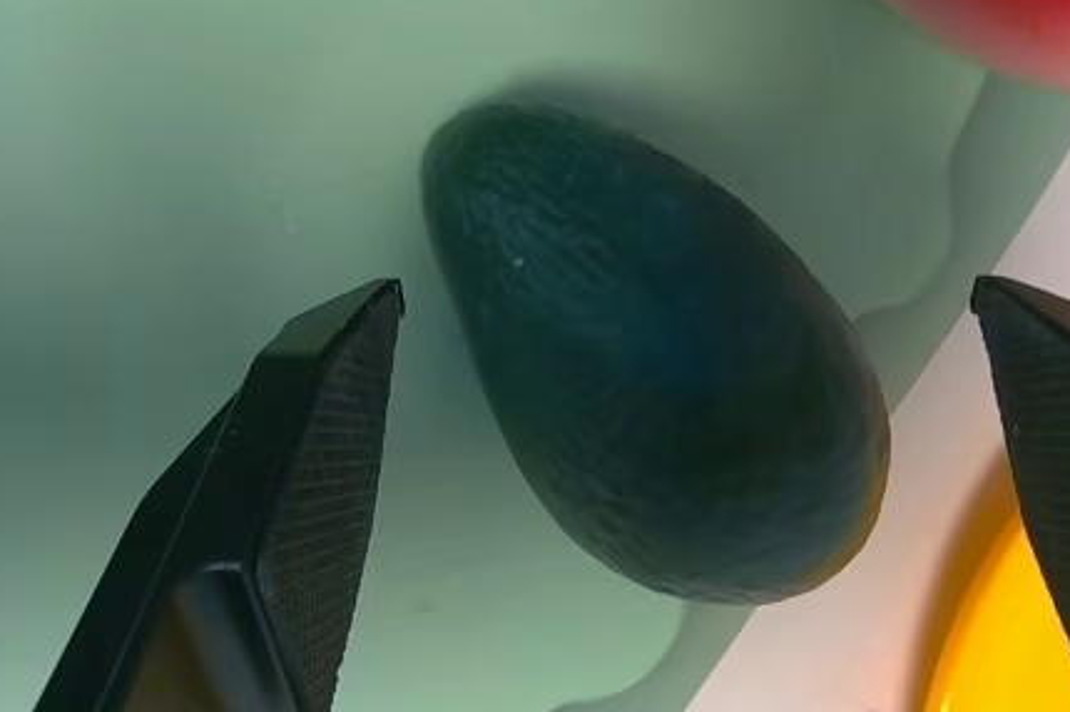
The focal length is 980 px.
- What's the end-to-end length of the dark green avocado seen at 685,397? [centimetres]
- approximately 9.1 centimetres
